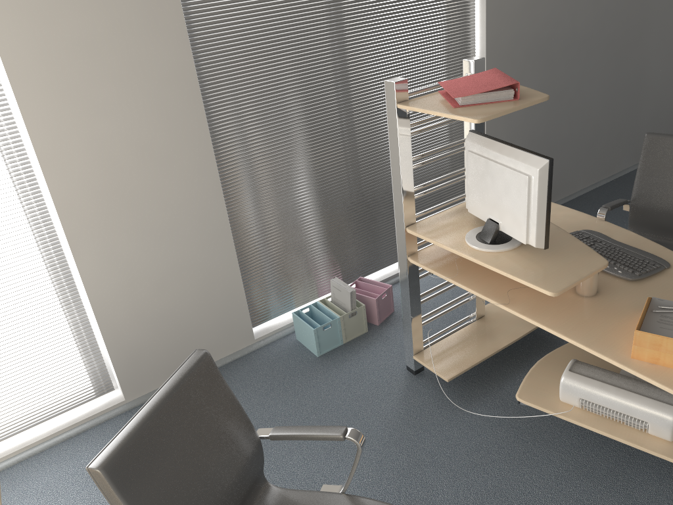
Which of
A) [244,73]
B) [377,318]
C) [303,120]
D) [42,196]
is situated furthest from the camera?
[377,318]

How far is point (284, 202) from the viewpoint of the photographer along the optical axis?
3435mm

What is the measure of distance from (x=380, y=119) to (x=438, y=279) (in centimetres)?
117

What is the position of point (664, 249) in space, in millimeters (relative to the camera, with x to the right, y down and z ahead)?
(1463, -13, 2603)

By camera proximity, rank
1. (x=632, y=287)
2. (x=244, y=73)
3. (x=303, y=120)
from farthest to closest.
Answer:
(x=303, y=120)
(x=244, y=73)
(x=632, y=287)

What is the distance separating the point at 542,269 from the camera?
2.27 m

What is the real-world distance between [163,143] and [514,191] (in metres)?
1.67

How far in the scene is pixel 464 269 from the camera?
8.68ft

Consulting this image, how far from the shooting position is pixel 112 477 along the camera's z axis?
55.8 inches

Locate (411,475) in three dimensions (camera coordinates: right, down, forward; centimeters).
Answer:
(33, 98, 257)

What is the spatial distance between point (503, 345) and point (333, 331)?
3.15 feet

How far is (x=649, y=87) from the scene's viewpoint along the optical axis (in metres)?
5.09

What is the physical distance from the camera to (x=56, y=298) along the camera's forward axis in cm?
287

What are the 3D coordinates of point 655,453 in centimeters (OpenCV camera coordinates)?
(119, 75, 218)

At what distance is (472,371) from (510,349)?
0.29m

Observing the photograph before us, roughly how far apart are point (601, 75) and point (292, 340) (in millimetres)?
3258

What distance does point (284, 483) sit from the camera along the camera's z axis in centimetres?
261

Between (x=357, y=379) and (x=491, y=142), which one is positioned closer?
(x=491, y=142)

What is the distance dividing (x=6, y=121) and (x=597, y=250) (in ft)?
8.80

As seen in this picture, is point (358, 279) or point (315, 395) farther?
point (358, 279)

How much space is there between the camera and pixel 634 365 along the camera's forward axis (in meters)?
1.96

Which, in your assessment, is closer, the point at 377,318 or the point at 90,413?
the point at 90,413

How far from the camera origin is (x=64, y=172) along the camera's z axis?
2.63 meters
